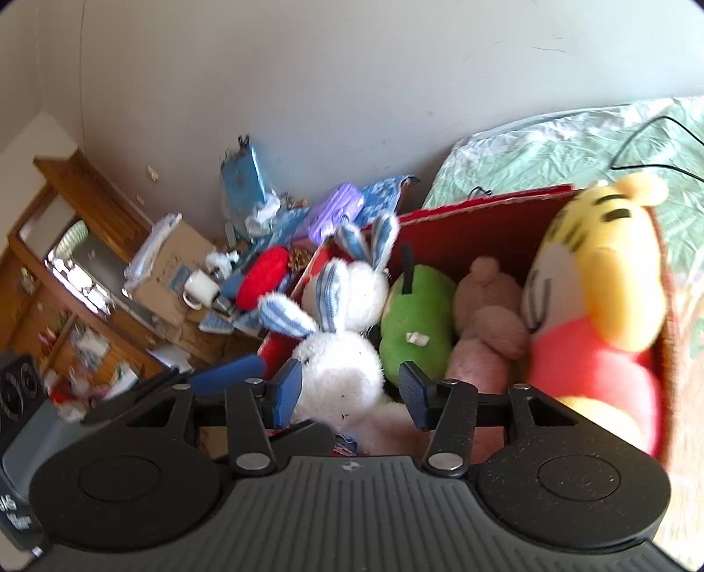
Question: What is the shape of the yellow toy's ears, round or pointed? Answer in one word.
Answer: Round

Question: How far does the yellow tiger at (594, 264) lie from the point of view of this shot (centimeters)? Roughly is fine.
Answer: approximately 11 centimetres

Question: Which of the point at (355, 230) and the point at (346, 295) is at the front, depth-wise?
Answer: the point at (346, 295)

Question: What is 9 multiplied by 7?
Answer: 9 multiplied by 7 is 63.

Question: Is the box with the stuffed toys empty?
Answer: No, the box has several stuffed toys in it.

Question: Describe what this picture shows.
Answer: A black gripper is in front of a red box full of stuffed toys, with a cluttered room in the background.

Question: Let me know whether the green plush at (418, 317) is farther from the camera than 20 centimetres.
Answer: yes

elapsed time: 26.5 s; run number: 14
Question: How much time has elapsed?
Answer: The elapsed time is 26.5 s.

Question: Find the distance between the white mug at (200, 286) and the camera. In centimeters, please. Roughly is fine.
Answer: approximately 92 centimetres

